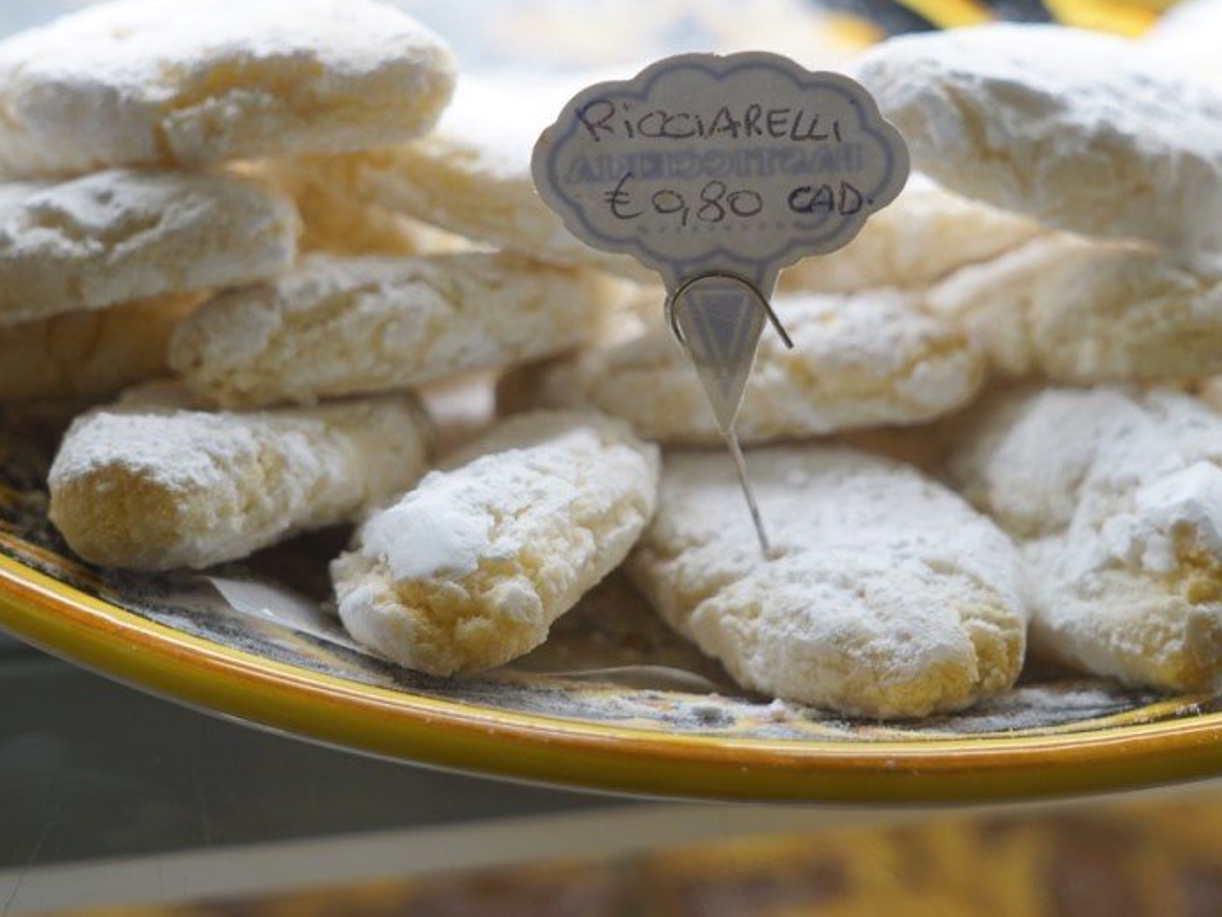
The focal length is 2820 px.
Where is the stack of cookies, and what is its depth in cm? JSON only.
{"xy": [920, 414], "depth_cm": 48.5}
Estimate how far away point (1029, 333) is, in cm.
49.2
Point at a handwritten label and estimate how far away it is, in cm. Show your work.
Pixel: (720, 191)
Opposite edges: (720, 57), (762, 551)
Span in the image = √((762 - 720)² + (551 - 57)²) = 496 px
Real span ≈ 7.6 cm
Distance = focal length · real span / span in the image = 2820 · 7.6 / 496 = 43.2 cm
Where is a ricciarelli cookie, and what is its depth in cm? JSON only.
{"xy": [1174, 308], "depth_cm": 47.7}
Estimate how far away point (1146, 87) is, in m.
0.491
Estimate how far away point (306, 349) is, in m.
0.462
